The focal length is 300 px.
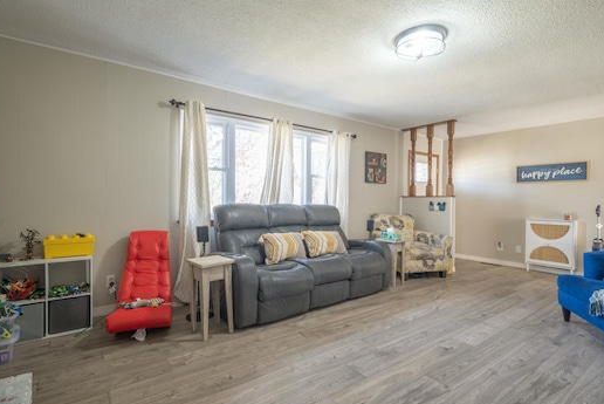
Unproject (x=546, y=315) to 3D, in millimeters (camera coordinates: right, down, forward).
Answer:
(2477, 1161, 3208)

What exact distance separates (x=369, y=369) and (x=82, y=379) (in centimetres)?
188

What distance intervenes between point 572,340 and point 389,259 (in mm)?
1792

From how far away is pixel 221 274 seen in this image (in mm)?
2628

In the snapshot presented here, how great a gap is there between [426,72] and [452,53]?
42 centimetres

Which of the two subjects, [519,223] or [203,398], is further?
[519,223]

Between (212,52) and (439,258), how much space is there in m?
4.12

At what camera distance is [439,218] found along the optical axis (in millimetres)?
5205

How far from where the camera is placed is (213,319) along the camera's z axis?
2.90 meters

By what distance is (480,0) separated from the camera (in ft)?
6.93

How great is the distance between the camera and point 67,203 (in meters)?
2.69

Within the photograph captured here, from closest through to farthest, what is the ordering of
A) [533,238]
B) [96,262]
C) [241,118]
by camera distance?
[96,262]
[241,118]
[533,238]

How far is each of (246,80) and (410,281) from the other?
3.54m

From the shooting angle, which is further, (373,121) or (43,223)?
(373,121)

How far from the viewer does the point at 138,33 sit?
2.45 meters

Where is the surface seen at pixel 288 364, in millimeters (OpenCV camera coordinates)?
(-103, 1152, 2123)

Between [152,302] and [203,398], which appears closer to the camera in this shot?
[203,398]

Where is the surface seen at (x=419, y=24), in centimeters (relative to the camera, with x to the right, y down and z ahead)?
(90, -137, 239)

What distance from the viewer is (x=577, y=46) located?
274 centimetres

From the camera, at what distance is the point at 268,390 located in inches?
71.9

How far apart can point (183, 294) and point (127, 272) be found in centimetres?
67

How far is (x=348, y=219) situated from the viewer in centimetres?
490

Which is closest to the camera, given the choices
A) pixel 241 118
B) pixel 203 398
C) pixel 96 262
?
pixel 203 398
